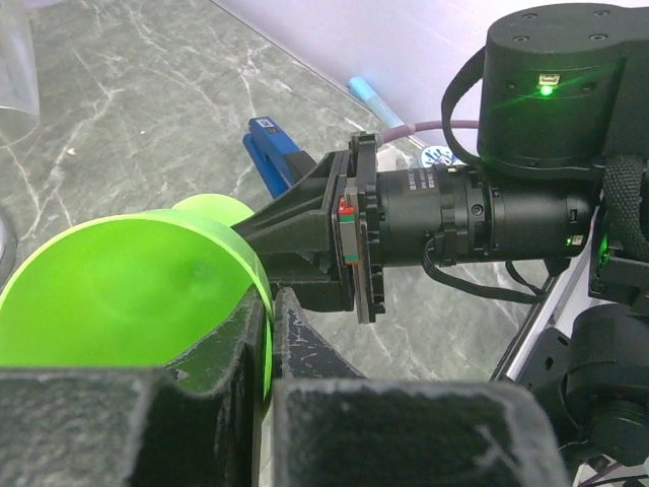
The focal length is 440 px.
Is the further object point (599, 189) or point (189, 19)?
point (189, 19)

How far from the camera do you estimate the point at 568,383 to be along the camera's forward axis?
306 millimetres

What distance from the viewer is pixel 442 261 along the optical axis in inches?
9.58

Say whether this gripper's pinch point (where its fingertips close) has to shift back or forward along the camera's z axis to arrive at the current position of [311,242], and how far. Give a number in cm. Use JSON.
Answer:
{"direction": "forward", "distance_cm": 7.8}

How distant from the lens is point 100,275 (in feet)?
0.49

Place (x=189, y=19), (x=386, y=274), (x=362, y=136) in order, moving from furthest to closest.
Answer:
(x=189, y=19) > (x=386, y=274) > (x=362, y=136)

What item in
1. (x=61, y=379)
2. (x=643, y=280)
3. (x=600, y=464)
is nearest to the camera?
(x=61, y=379)

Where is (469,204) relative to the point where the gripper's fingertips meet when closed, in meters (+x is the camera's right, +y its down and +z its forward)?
(0.091, -0.038, 0.083)

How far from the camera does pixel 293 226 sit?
0.22m

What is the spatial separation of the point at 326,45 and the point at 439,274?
1.688 feet

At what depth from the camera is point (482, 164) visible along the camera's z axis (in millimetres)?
233

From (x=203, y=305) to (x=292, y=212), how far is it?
0.09 metres

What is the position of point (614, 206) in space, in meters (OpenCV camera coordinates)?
(0.128, -0.016, 0.202)

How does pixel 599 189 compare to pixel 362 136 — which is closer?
pixel 599 189

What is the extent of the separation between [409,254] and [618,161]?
10.2 cm

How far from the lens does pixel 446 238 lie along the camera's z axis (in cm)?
23.5

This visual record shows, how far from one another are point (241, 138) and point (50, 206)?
8.52 inches

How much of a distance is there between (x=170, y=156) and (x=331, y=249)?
30.3 centimetres

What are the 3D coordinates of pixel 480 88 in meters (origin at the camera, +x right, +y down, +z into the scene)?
(0.190, -0.189, 0.550)

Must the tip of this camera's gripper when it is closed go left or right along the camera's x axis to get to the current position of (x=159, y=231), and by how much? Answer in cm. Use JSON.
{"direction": "left", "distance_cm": 4.3}

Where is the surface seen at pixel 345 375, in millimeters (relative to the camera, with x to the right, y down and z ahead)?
(4, 24, 79)

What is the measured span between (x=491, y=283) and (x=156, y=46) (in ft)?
1.68

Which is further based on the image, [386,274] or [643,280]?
[386,274]

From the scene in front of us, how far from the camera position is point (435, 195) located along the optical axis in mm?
235

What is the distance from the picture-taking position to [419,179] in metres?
0.24

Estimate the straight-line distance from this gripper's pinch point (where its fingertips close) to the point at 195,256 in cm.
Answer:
4.0

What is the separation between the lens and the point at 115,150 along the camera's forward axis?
1.459 ft
